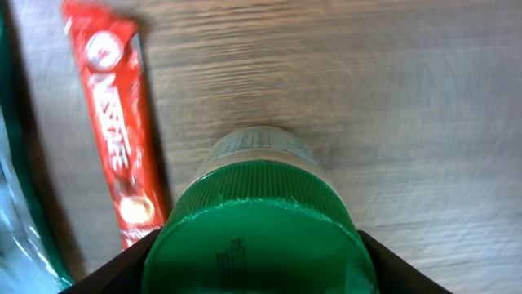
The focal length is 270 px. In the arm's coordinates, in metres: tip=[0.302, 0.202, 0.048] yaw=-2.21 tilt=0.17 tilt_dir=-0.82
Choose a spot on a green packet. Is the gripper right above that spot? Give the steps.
Green packet: at (33, 272)
Where the gripper would land: (257, 243)
Offset right in the picture: about -0.130 m
Offset up in the picture: about -0.054 m
Picture right, in the arm's axes = (cos(yaw), sin(yaw)) = (cos(-2.21), sin(-2.21)) = (-0.597, -0.803)
Picture up, in the arm's axes = (-sin(yaw), cos(yaw)) = (0.803, -0.597)
Move = offset right * picture right + offset up * picture up = -0.130 * (-0.597, -0.803) + (-0.054) * (0.803, -0.597) = (0.034, 0.137) m
Target = tip + move = (0.302, 0.202) + (0.034, 0.137) = (0.336, 0.339) m
Length of the move = sqrt(0.034^2 + 0.137^2) = 0.141 m
Lined up (within 0.02 m)? 0.141 >= 0.02, so no
